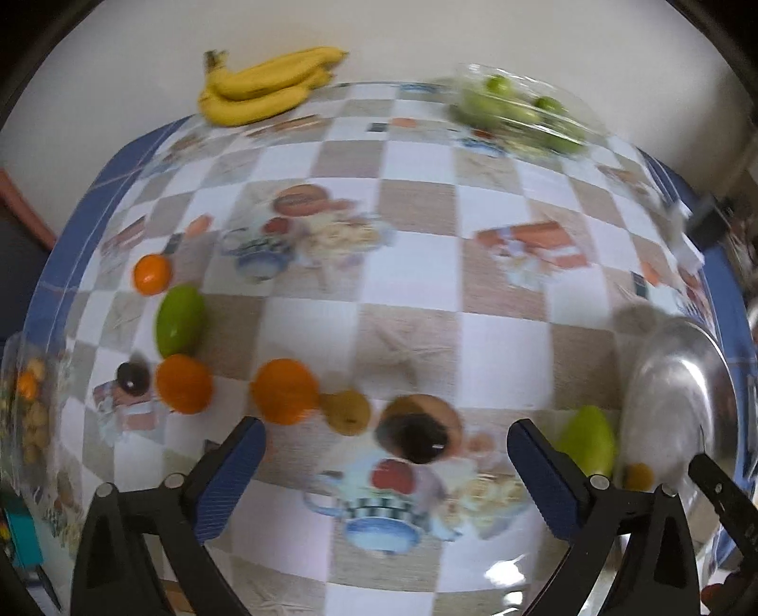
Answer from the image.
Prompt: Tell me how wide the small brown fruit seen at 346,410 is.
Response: 2.6 cm

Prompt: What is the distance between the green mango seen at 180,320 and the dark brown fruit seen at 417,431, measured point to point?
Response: Around 16.6 cm.

